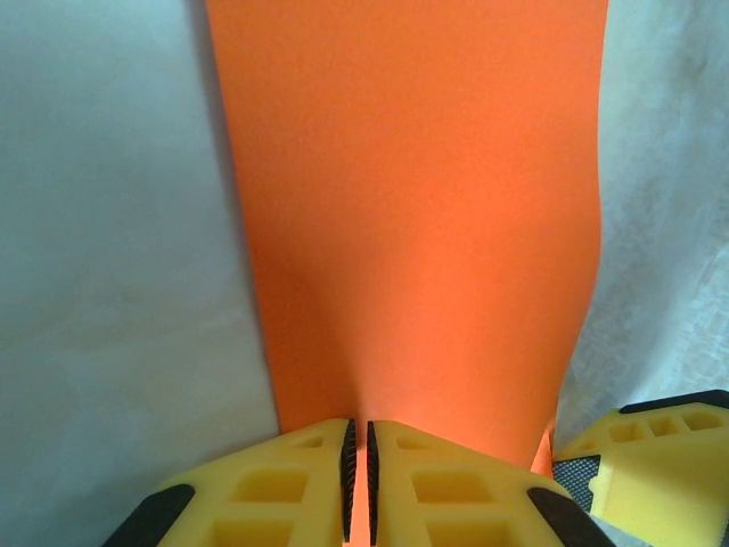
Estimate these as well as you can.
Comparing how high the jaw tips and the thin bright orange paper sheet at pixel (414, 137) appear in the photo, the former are lower.
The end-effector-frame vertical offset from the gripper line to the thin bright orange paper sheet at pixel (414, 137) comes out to 2.3 inches up.
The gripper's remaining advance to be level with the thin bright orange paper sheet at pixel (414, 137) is 0.6 inches.
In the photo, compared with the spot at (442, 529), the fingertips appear higher.
